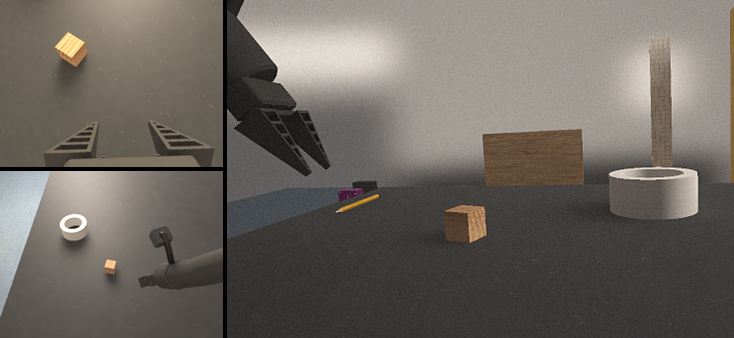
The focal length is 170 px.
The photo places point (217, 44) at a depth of 31.7 centimetres.
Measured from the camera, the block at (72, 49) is 27.4 centimetres away.
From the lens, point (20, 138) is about 26.1 centimetres away.
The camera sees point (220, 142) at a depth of 25.8 centimetres.
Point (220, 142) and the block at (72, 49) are 27.7 centimetres apart.
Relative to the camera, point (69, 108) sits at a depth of 27.7 centimetres.
